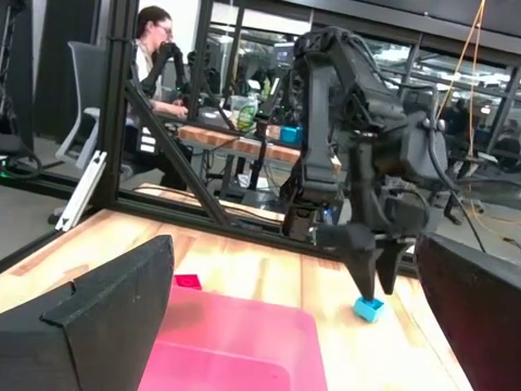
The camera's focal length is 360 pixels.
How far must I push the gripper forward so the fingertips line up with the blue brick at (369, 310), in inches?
11.9 inches
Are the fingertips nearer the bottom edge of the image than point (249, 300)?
no
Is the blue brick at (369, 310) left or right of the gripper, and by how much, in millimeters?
right by 126 millimeters
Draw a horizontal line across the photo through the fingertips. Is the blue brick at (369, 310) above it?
no
